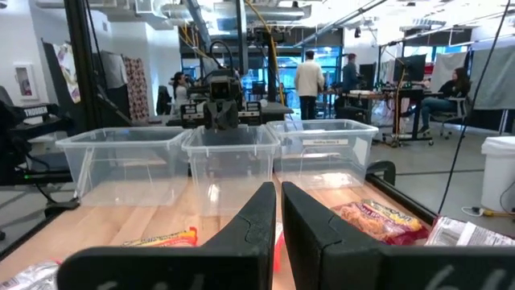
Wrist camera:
(1) How much space is there between your fingertips and the red-and-yellow packet at pixel x=183, y=238?
Solution: 31.2 centimetres
